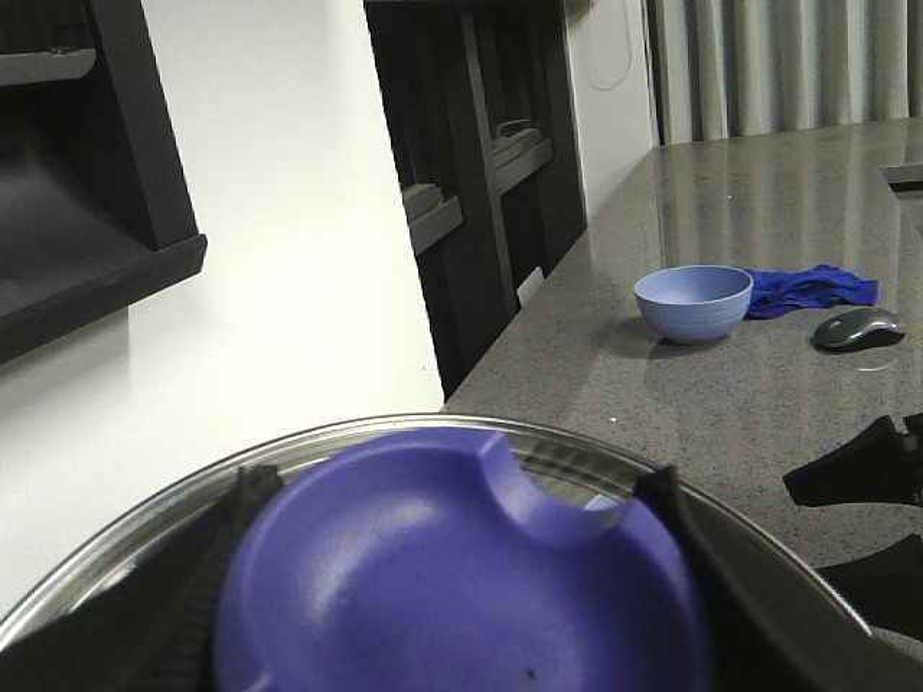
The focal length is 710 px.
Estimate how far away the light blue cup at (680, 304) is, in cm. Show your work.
Real size ≈ 13.2 cm
Opposite edges: (638, 304), (747, 304)
Apparent size = 747 - 638 = 109 px
Depth = focal length · real size / apparent size = 710 · 13.2 / 109 = 86.0 cm
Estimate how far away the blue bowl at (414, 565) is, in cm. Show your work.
Real size ≈ 5.7 cm
Opposite edges: (234, 560), (684, 560)
Apparent size = 684 - 234 = 450 px
Depth = focal length · real size / apparent size = 710 · 5.7 / 450 = 9.0 cm
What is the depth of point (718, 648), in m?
0.085
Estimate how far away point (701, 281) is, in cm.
97.5
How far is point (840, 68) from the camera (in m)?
2.218
